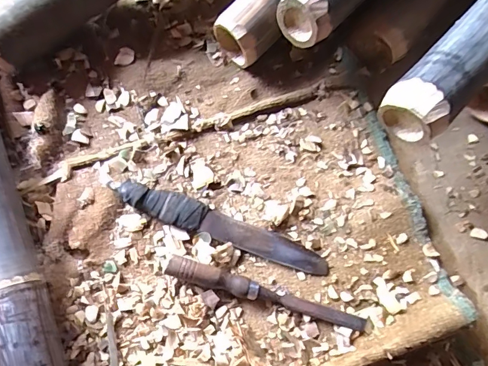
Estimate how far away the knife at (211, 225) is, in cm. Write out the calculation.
Edge pixels: (114, 186), (328, 270)
True span across the line of sight ≈ 27.1 cm
Span in the image = √((328 − 114)² + (270 − 186)²) = 230 px
Focal length ≈ 410 px
Depth = focal length × true span / span in the image = 410 × 27.1 / 230 = 48.3 cm
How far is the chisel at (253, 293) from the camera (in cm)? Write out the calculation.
Edge pixels: (166, 264), (366, 325)
True span across the line of sight ≈ 23.8 cm
Span in the image = √((366 − 166)² + (325 − 264)²) = 209 px
Depth = focal length × true span / span in the image = 410 × 23.8 / 209 = 46.7 cm
